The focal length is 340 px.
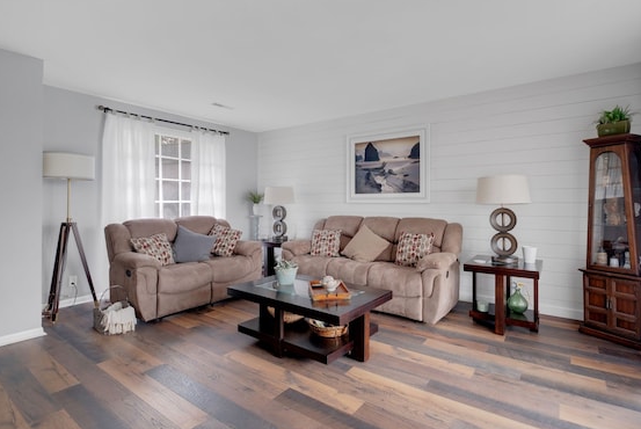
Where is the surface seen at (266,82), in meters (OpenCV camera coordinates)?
(-0.57, -1.40, 3.61)

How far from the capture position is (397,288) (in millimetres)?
3453

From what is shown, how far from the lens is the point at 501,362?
2.56m

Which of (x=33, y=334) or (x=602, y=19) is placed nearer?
(x=602, y=19)

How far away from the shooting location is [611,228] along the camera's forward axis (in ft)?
9.81

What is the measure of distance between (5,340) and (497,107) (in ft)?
17.0

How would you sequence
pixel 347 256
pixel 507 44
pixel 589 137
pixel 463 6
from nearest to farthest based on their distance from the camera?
1. pixel 463 6
2. pixel 507 44
3. pixel 589 137
4. pixel 347 256

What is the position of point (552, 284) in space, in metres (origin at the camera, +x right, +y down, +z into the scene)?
(2.41, 0.72, 3.53)

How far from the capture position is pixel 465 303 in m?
4.06

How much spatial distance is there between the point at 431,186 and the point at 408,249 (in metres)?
0.95

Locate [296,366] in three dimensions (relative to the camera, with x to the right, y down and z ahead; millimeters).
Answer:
(-174, 1106, 2541)

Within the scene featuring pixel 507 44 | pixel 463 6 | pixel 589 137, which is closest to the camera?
pixel 463 6

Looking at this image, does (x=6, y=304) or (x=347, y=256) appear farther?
(x=347, y=256)

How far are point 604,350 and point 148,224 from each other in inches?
182

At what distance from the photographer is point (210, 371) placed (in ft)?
8.13

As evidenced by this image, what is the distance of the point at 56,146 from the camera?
3847 mm

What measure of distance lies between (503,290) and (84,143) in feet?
15.7

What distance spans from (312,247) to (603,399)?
3176 millimetres

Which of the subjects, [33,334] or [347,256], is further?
[347,256]

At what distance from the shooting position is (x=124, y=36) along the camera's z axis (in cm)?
262

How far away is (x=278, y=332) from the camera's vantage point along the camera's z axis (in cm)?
273

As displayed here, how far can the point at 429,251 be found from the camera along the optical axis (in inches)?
150

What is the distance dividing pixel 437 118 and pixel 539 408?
321cm
